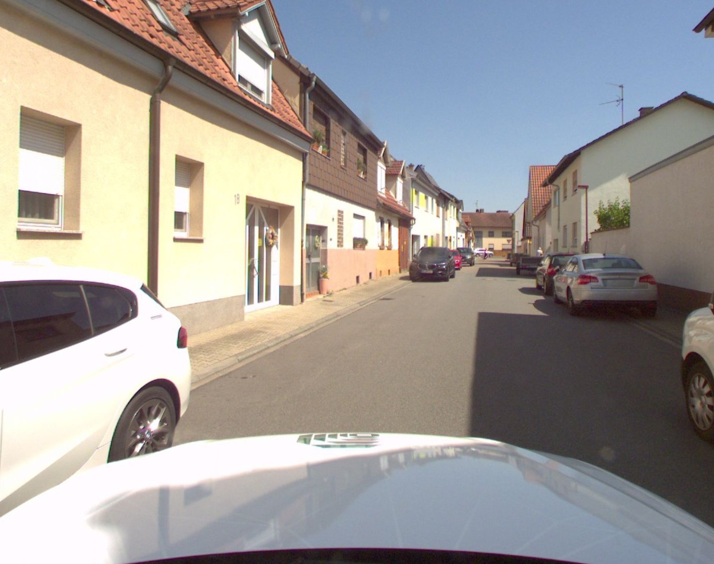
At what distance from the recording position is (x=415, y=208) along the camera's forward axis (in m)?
33.3

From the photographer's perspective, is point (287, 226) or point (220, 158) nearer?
point (220, 158)

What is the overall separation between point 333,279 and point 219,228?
24.5 feet

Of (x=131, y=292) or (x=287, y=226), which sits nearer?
(x=131, y=292)

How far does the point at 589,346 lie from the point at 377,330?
138 inches

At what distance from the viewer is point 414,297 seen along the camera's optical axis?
16.0 meters

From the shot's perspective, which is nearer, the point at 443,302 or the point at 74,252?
the point at 74,252

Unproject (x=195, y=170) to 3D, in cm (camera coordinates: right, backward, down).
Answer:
(-283, -851, -193)

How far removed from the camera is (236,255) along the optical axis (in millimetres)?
9700

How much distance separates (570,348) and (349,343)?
3.42 m

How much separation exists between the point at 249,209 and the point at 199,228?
2.64 m

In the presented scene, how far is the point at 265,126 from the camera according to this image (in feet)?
33.9

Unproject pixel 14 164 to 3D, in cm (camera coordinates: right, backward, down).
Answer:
(-354, -493, -119)

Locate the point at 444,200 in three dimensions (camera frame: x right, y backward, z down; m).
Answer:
(7.98, -47.12, -7.54)

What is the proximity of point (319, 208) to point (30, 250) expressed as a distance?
1004 cm

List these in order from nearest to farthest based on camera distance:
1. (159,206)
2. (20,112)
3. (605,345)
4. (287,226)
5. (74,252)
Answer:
1. (20,112)
2. (74,252)
3. (159,206)
4. (605,345)
5. (287,226)

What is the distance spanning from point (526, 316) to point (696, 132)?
1899 centimetres

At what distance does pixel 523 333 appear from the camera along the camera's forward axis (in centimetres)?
924

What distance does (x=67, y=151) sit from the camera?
588 cm

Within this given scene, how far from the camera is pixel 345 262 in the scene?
58.6ft

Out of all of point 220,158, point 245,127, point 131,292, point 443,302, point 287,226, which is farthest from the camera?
point 443,302

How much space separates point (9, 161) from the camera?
4.90m

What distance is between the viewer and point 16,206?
5052 millimetres
